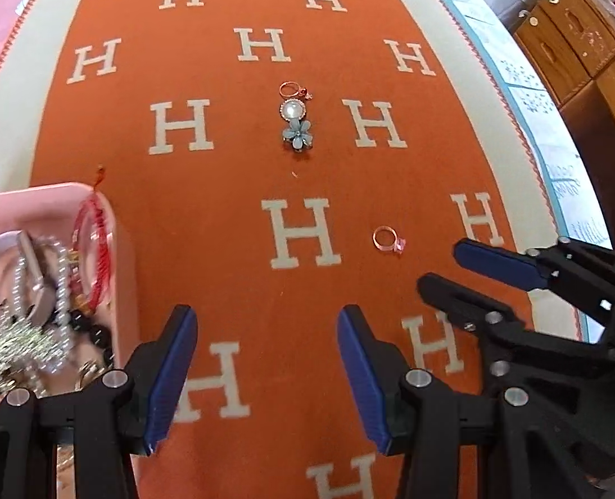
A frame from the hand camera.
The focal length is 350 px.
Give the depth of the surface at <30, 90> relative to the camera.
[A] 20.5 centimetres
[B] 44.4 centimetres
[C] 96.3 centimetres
A

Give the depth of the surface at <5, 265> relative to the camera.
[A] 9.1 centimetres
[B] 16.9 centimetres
B

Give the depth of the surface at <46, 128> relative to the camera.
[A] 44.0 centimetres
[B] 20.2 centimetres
B

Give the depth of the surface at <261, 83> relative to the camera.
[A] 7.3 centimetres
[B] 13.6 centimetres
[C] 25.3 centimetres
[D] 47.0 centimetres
C

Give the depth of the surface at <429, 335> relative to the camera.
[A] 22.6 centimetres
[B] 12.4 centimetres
A

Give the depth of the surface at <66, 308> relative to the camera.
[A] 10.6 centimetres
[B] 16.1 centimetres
B

